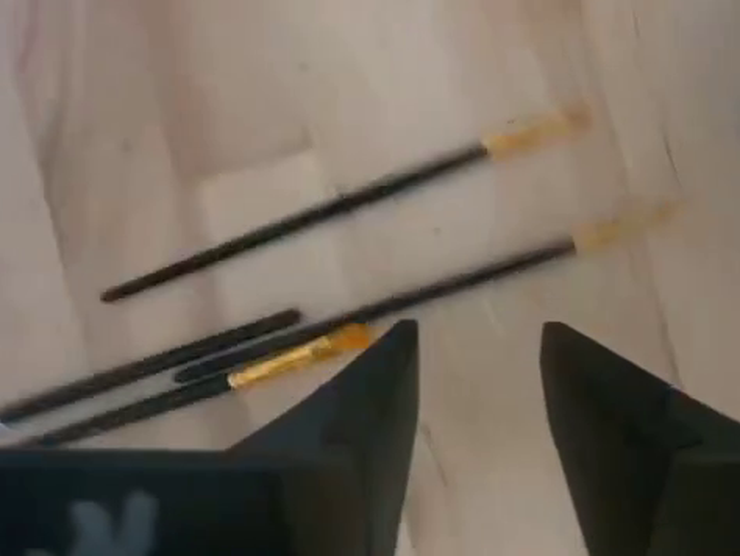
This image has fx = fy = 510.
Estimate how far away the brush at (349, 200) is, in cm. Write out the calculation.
Physical size ≈ 16.6 cm
Opposite edges: (108, 289), (586, 114)
Size in the image = √((586 - 108)² + (289 - 114)²) = 509 px
Distance = focal length × physical size / size in the image = 510 × 16.6 / 509 = 16.6 cm
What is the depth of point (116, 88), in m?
0.17
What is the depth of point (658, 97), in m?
0.16
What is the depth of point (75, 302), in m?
0.17
